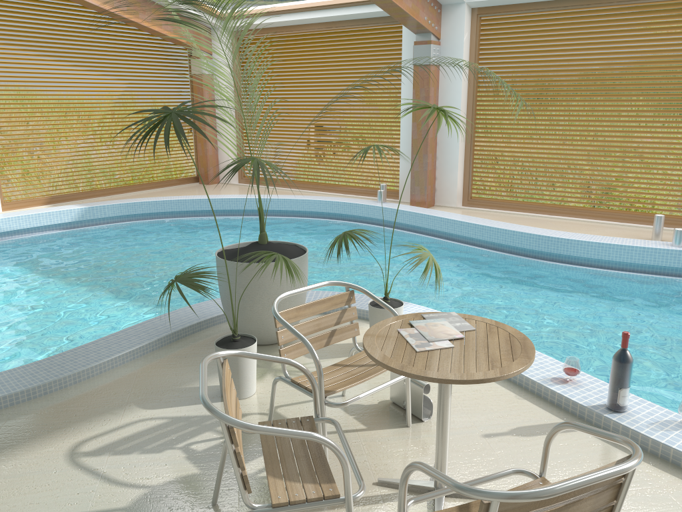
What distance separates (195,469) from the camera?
2801 mm

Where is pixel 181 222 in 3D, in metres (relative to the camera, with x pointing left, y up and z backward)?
(2.64, 0.56, -9.78)

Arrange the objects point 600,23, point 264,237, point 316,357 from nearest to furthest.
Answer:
point 316,357 → point 264,237 → point 600,23

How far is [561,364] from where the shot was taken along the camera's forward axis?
3.71 metres

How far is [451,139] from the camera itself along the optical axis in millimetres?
9250

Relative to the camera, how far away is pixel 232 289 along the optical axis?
402 cm

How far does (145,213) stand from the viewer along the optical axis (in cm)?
986

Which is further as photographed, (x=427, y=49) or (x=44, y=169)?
(x=44, y=169)

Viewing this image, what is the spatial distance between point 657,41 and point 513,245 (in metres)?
3.37

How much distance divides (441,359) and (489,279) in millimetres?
4516

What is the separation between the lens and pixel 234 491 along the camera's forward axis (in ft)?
8.68

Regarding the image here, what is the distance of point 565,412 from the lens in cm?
330

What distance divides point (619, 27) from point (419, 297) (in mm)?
5072

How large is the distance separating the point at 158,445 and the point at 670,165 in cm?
771

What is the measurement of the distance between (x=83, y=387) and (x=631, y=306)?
488cm

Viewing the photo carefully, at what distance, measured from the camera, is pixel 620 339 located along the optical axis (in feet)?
16.2

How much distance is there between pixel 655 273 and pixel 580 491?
5.87 metres

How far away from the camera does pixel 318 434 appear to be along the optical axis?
1943mm

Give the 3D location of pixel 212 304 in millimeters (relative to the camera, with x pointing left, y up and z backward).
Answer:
(1053, -395, -4828)

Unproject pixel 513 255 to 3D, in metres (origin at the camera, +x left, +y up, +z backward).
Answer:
(-2.21, 0.00, -7.57)

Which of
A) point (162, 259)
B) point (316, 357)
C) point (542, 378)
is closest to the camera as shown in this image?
point (316, 357)

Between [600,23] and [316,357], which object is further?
[600,23]

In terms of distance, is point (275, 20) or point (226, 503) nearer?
point (226, 503)
